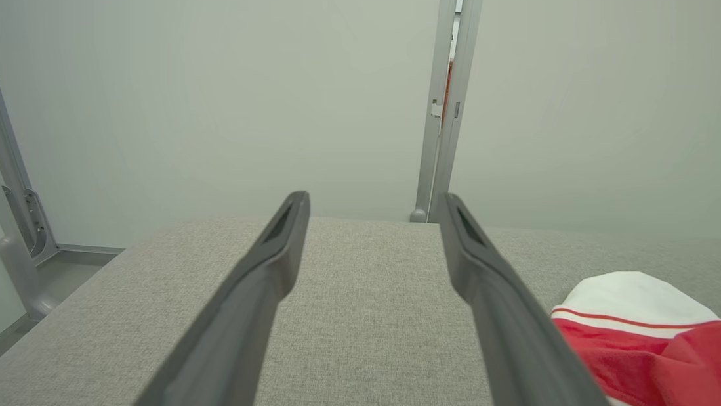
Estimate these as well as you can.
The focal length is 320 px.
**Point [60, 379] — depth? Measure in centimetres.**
24.1 centimetres or so.

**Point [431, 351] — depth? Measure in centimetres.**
26.9 centimetres or so.

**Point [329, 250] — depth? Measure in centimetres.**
39.3 centimetres or so.

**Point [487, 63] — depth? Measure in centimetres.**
63.6 centimetres or so.

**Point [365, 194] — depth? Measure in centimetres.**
77.4 centimetres or so.

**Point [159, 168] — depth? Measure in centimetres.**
76.5 centimetres or so.

